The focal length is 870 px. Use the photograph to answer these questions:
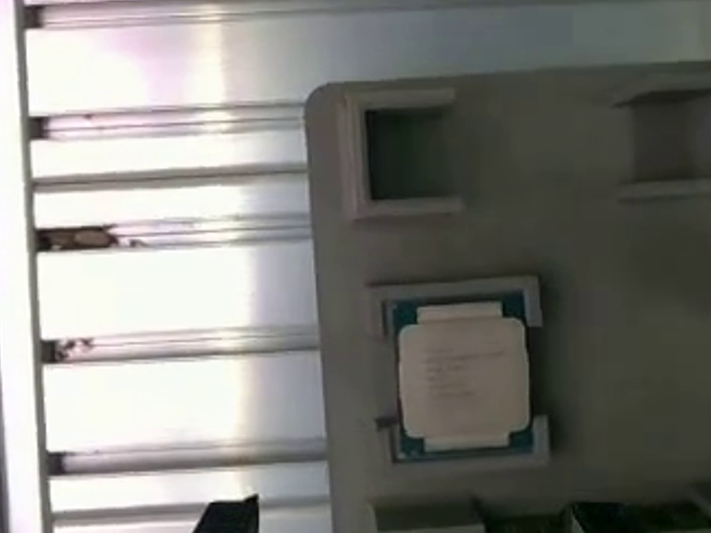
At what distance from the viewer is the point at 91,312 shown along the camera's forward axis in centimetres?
31.0

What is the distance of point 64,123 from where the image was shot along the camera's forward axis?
0.308 m

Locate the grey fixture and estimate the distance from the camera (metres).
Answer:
(626, 297), 0.307 metres

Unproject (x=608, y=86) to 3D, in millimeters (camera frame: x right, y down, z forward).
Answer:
(89, -63, 301)

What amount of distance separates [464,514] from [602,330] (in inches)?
3.13

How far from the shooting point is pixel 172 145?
30.6 cm

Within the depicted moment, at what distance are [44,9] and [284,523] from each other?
203 millimetres

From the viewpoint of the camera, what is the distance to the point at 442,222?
0.994 feet

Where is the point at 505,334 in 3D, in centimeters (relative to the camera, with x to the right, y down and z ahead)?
(5.0, 2.2, 29.2)

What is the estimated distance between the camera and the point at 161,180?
308 millimetres

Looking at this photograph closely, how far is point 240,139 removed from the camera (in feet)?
1.005

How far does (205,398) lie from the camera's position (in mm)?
313

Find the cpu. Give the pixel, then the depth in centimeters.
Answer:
[461, 376], 29.3 centimeters

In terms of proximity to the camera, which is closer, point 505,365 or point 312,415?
point 505,365

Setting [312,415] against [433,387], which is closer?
[433,387]

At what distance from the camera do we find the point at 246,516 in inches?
5.61

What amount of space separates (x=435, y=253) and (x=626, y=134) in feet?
0.260
